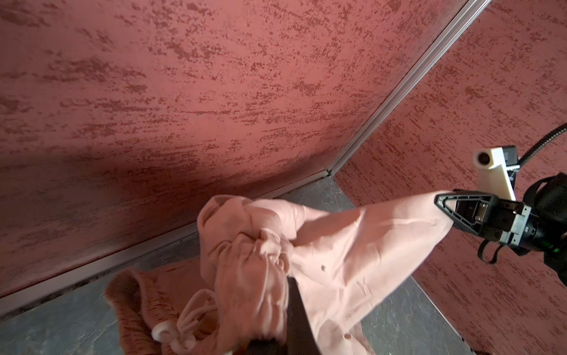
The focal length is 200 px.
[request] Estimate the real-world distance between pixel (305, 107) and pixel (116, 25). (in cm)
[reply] 27.7 cm
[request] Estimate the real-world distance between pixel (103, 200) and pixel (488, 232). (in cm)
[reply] 55.3 cm
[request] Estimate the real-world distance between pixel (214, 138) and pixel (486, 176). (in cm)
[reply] 45.2 cm
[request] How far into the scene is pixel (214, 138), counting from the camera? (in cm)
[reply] 28.4 cm
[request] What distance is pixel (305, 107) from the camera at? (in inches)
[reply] 14.4 in
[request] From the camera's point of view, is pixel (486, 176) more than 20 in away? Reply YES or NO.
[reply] NO
